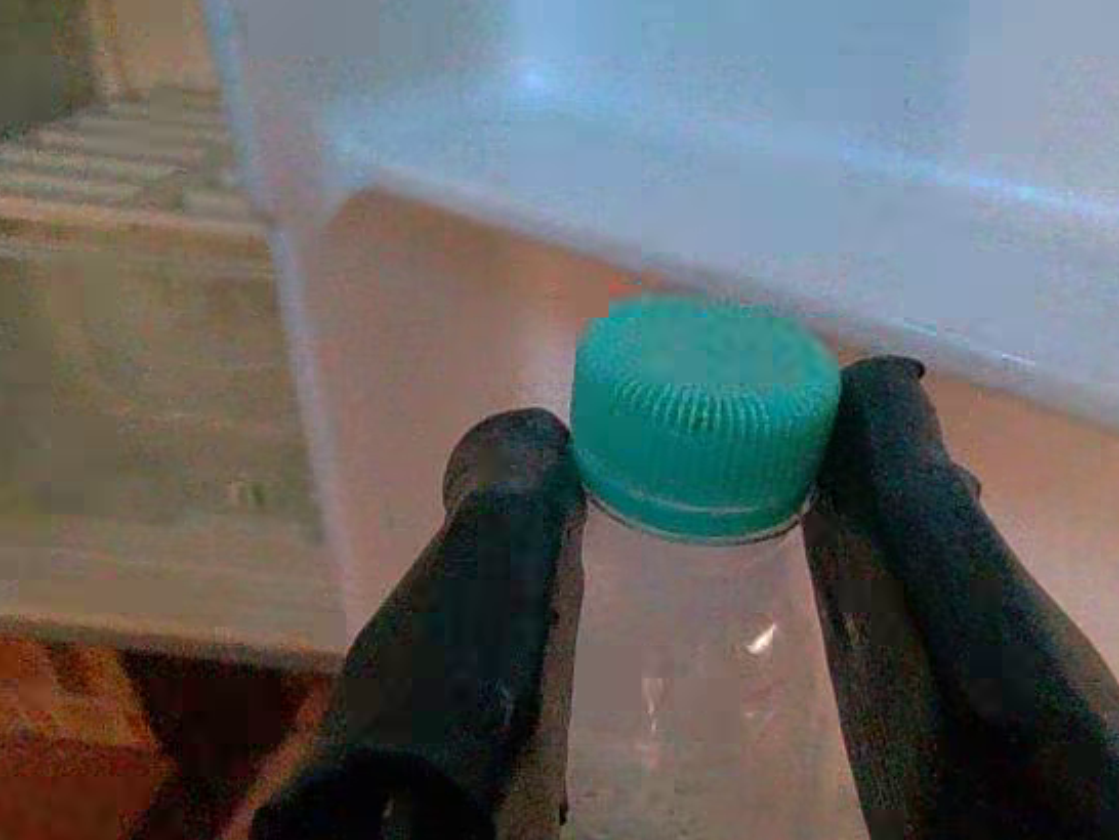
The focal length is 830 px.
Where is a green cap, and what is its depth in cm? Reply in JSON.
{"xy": [703, 400], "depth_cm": 8.4}
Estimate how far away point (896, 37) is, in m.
0.163
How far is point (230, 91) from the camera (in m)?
0.179
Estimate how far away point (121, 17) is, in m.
0.615
